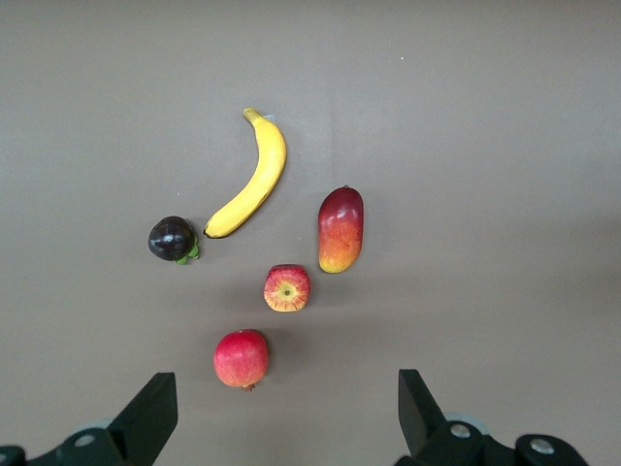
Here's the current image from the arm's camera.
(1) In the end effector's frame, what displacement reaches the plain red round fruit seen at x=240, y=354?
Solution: Left by 9.1 centimeters, down by 12.9 centimeters and forward by 33.9 centimeters.
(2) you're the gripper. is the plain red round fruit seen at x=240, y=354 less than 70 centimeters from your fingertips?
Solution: Yes.
